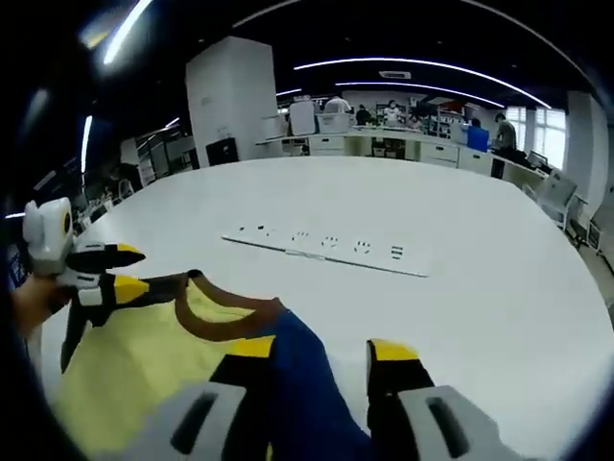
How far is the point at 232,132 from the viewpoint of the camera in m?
2.090

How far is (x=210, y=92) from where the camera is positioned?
1.848 metres

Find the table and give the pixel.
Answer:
(500, 289)

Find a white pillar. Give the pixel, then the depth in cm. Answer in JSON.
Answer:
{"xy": [224, 106], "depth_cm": 193.6}

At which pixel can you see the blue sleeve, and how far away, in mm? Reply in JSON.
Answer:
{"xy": [296, 384], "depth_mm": 107}

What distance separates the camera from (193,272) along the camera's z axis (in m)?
0.219

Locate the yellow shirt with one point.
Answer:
(125, 355)

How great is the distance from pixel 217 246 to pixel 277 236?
0.317 feet

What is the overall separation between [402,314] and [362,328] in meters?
0.040

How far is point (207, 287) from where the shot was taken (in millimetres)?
202

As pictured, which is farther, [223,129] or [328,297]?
[223,129]

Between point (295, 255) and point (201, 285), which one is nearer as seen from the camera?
point (201, 285)

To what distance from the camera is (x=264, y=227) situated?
313mm

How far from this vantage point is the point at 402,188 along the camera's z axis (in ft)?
1.368

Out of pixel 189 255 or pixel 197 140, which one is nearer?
pixel 189 255

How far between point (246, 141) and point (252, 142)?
4.76 inches

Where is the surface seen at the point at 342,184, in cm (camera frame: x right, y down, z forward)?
(5.8, -14.0, 45.2)

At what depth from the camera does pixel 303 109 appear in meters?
1.819

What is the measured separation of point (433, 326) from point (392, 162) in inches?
24.81

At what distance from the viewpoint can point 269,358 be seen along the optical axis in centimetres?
8.0

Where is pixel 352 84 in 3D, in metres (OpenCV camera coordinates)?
(1.032, -4.803, 4.588)
